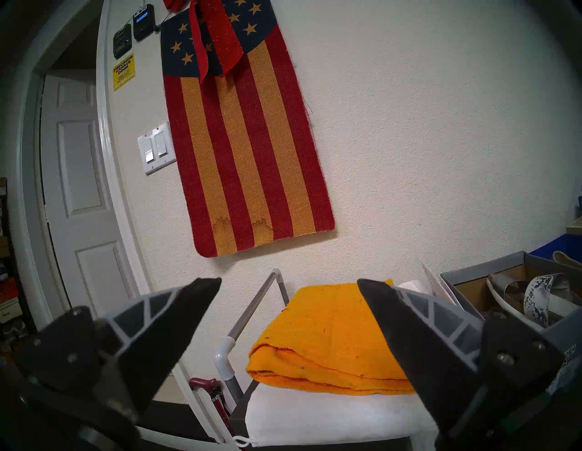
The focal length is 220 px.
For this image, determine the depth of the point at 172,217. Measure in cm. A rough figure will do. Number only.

57

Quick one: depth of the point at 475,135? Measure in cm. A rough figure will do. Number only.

41

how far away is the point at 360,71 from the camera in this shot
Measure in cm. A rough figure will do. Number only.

45

